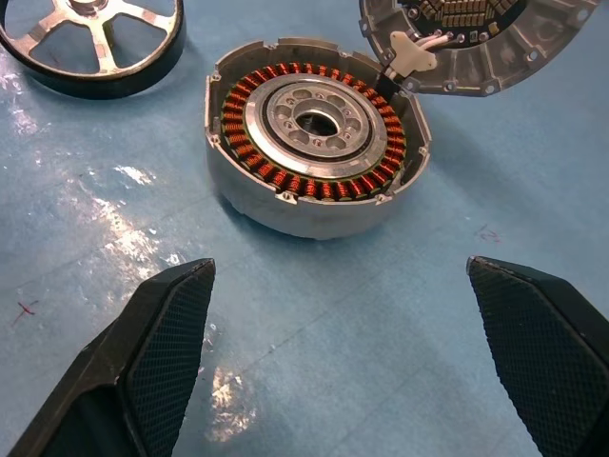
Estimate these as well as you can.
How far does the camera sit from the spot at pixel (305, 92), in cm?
~16.8 centimeters

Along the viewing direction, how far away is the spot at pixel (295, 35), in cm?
~23.4 centimeters

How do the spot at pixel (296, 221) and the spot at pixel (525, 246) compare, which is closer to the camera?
the spot at pixel (296, 221)

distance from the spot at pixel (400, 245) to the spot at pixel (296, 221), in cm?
~5.4 centimeters

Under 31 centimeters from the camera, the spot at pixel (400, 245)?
yes

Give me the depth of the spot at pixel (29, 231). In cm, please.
~14.2 centimeters

